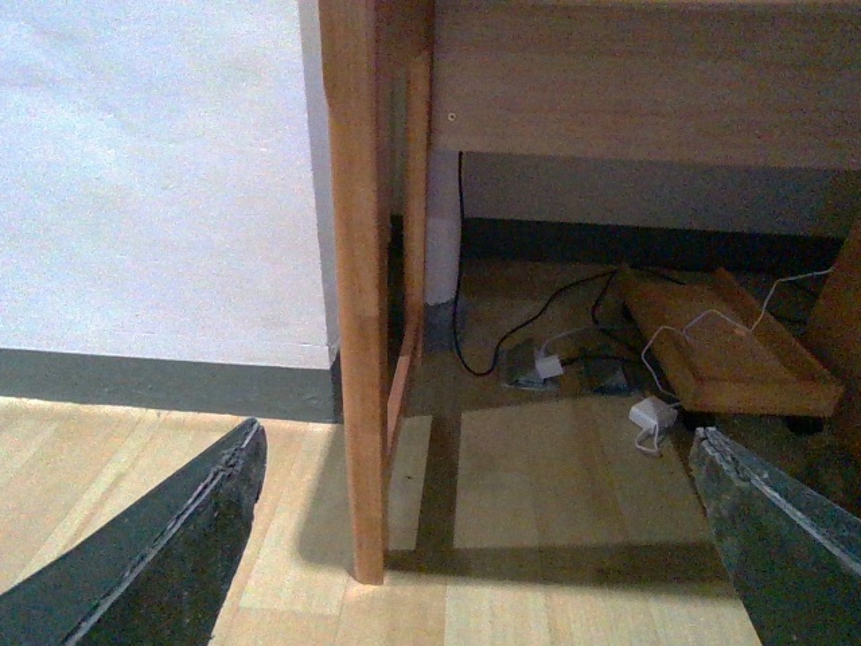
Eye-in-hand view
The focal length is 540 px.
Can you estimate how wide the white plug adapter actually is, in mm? Somewhere near 67 millimetres.
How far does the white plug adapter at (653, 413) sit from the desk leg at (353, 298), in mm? ~682 millimetres
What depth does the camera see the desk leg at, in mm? Estimated at 438 millimetres.
